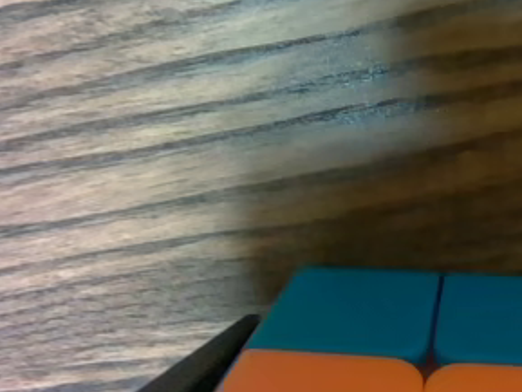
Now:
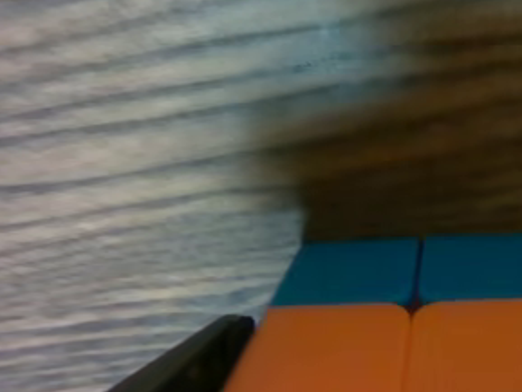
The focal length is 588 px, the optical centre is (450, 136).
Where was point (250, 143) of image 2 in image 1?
[246, 177]
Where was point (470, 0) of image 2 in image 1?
[504, 2]
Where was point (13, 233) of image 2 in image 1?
out of view
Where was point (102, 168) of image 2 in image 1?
[79, 207]
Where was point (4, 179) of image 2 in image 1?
out of view
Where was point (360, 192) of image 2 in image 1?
[375, 234]
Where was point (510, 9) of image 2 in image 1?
out of view
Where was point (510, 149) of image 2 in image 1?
out of view
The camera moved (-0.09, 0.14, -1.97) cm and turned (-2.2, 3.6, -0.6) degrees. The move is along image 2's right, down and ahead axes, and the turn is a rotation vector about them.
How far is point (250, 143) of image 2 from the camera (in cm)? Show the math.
Same point in image 1: (246, 177)
Lens distortion: small
Corrected for the turn = (246, 177) rotated by (2.2, -3.6, 0.6) degrees = (204, 153)
Disparity in x = 204 − 250 = -46 px
Pixels from centre = 204 − 450 = -246 px
Depth = (focal length × move right − pixels from centre × move ahead) ÷ disparity = (588 × (-0.09) − (-246) × (-1.97)) ÷ (-46) = (-52.92 − 484.62) ÷ (-46) = -537.54 ÷ (-46) = 11.7 cm
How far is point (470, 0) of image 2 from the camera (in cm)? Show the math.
Same point in image 1: (504, 2)
Lens distortion: small
Corrected for the turn = (504, 2) rotated by (2.2, -3.6, 0.6) degrees = (469, -21)
Disparity in y = -21 − 0 = -21 px
Pixels from centre = -21 − 136 = -157 px
Depth = (focal length × move down − pixels from centre × move ahead) ÷ disparity = (588 × 0.14 − (-157) × (-1.97)) ÷ (-21) = (82.32 − 309.29) ÷ (-21) = -226.97 ÷ (-21) = 10.8 cm
